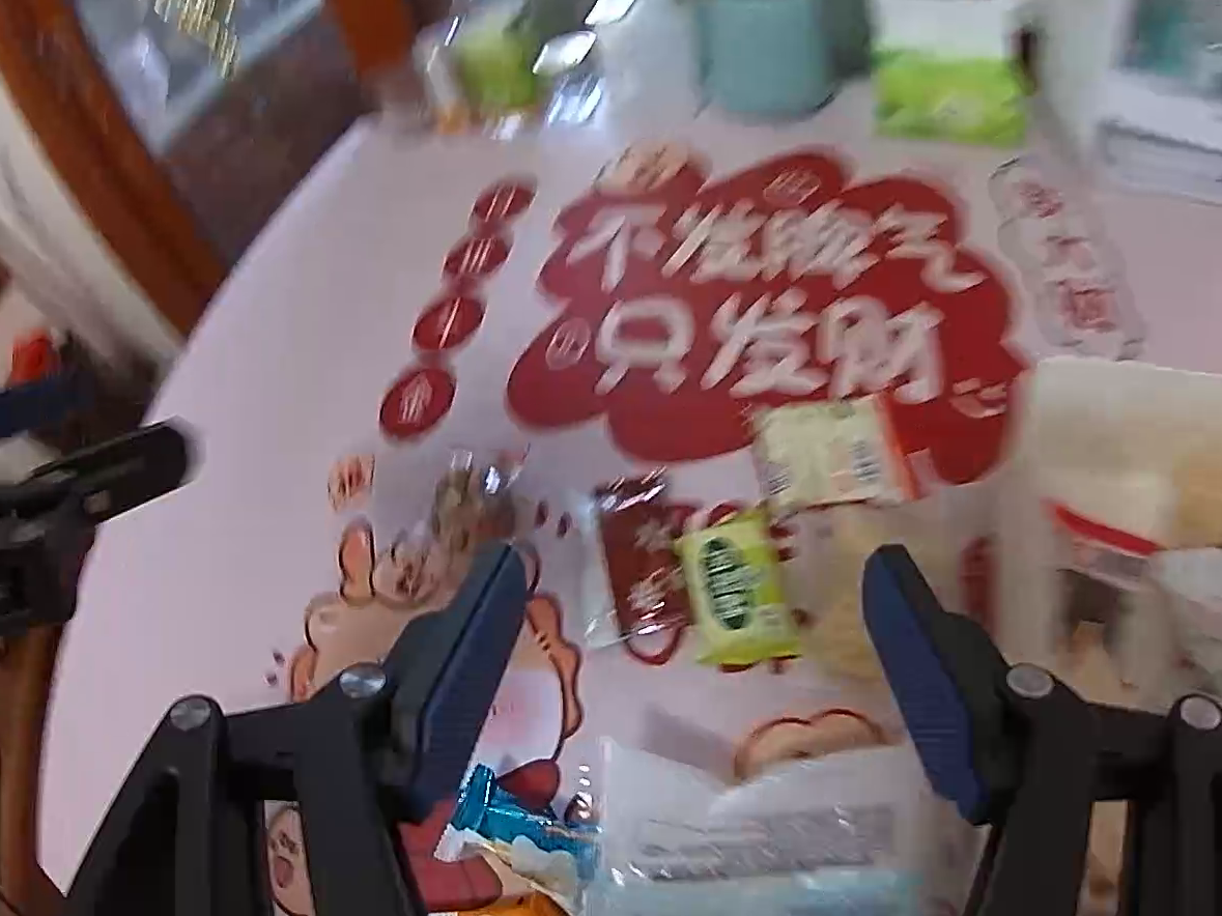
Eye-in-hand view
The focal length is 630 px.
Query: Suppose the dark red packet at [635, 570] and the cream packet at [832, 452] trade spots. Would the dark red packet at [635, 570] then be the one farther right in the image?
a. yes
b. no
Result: a
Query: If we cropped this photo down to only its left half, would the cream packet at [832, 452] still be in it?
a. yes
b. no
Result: b
